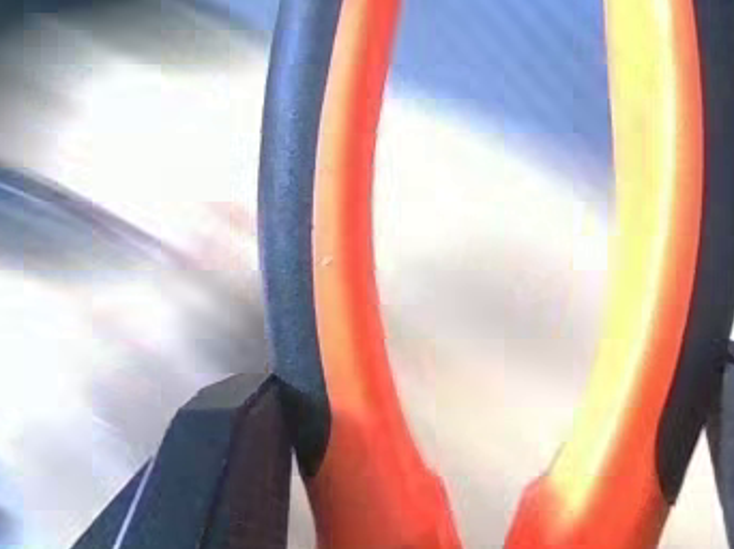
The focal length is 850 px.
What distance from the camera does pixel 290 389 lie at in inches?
3.40

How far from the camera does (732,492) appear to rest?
0.09 m

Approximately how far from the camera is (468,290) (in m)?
0.40

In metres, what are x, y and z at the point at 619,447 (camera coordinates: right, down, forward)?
(0.026, 0.018, 0.084)

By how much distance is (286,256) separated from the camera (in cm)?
8.7

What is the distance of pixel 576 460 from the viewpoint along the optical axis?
0.282 ft

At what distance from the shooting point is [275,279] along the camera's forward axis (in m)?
0.09

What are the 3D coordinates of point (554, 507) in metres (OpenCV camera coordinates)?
(0.019, 0.024, 0.086)

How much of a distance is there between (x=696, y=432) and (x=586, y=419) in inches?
0.45

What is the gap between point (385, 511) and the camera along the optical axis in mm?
86

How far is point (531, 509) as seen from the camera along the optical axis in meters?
0.09

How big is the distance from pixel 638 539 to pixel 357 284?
0.04m

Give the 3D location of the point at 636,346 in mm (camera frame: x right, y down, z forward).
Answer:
(28, 7, 85)

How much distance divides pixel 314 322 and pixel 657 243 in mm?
36

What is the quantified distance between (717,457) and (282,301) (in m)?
0.05

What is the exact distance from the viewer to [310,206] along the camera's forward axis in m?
0.09

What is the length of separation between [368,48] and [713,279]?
0.142 ft
